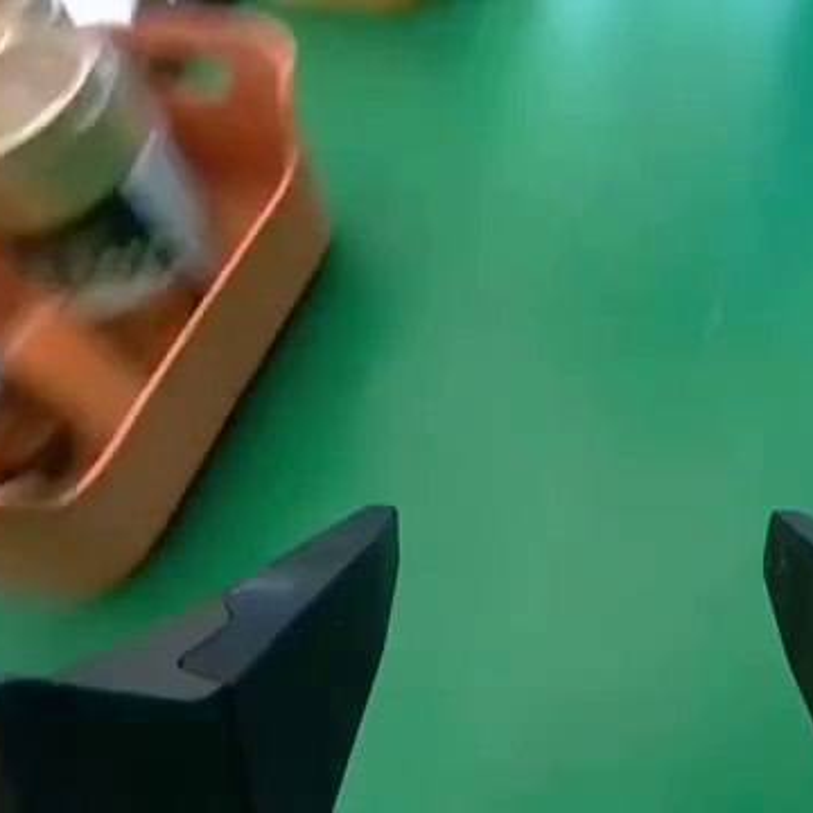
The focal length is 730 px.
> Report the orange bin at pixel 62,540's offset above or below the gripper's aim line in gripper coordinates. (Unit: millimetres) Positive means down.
48
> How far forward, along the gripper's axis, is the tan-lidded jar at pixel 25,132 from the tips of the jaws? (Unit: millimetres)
95
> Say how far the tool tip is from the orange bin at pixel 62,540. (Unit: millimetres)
169
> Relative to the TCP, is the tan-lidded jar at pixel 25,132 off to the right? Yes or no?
No
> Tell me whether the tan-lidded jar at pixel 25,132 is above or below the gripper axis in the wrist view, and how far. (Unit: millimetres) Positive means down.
-60
